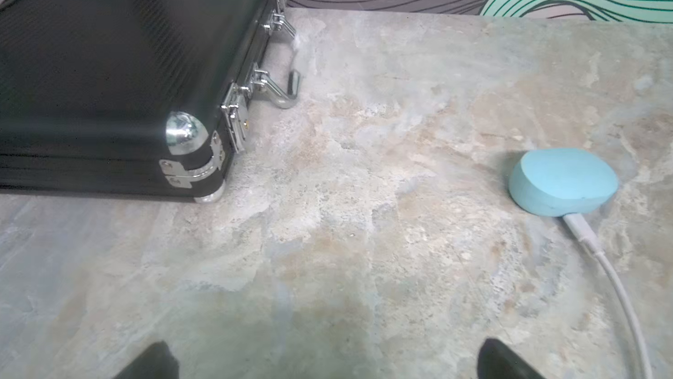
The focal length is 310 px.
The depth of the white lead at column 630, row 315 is 160 millimeters.
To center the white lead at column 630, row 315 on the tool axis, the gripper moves 161 millimeters right and 45 millimeters down.
